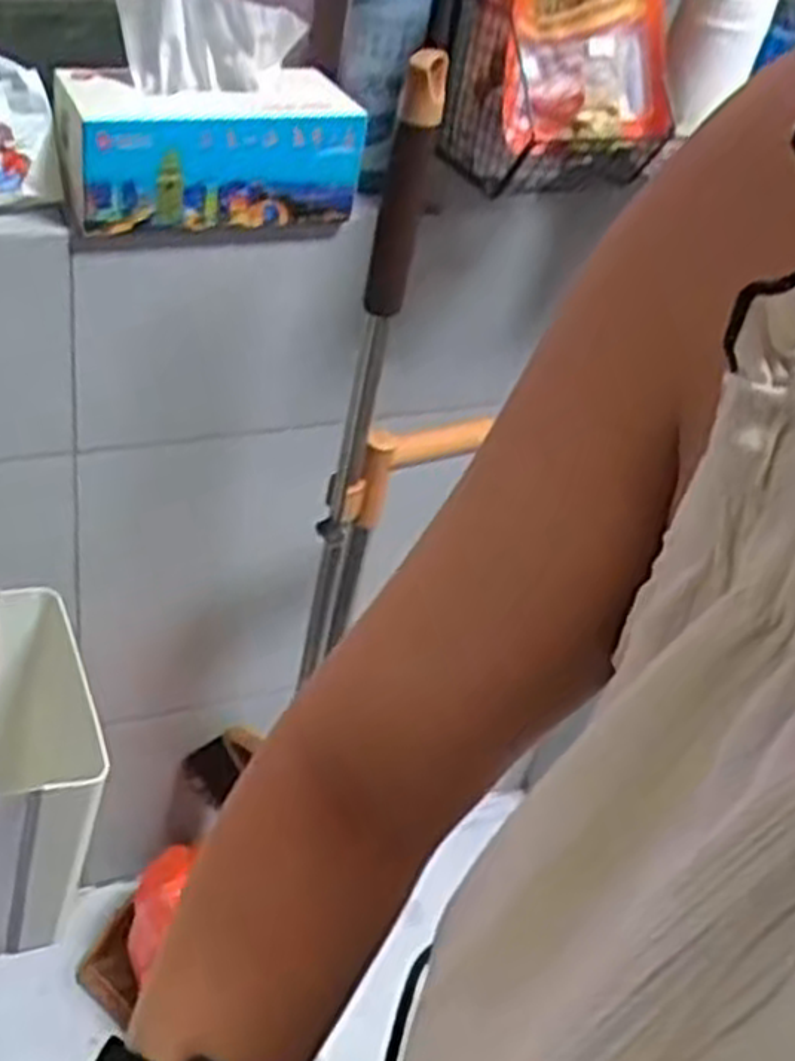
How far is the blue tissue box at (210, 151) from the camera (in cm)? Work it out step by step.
Edges: (55, 143), (365, 143)
True size ≈ 26.0 cm
Apparent size = 365 - 55 = 310 px
Focal length ≈ 1070 px
Distance from the camera = focal length * true size / apparent size = 1070 * 26.0 / 310 = 89.7 cm
